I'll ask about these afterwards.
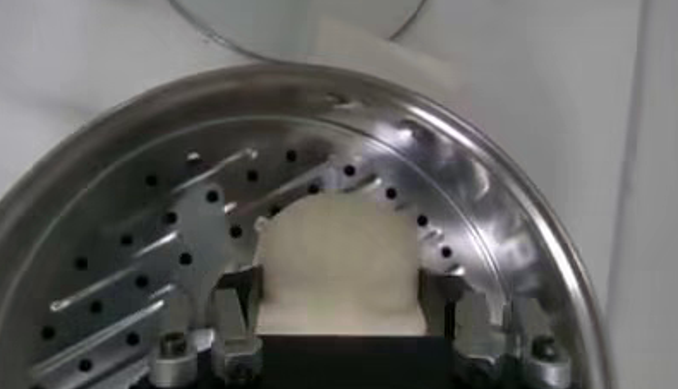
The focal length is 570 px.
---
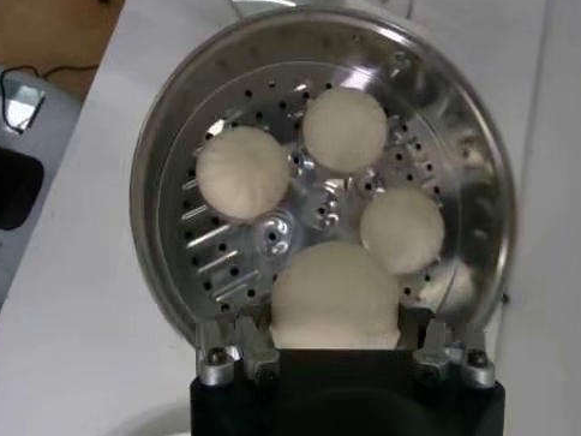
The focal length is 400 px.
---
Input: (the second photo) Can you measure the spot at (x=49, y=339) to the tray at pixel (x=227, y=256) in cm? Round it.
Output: roughly 25cm
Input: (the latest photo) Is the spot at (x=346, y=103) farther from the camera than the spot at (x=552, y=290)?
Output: no
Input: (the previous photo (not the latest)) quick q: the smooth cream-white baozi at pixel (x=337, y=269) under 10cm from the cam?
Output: no
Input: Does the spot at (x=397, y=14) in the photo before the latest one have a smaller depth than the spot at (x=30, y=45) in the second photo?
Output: yes
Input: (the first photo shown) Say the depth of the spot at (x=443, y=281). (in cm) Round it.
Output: roughly 22cm
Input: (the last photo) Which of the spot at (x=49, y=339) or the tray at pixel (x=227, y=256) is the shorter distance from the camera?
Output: the tray at pixel (x=227, y=256)
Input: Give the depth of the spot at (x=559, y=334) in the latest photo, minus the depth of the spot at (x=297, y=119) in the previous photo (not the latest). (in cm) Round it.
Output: 23cm
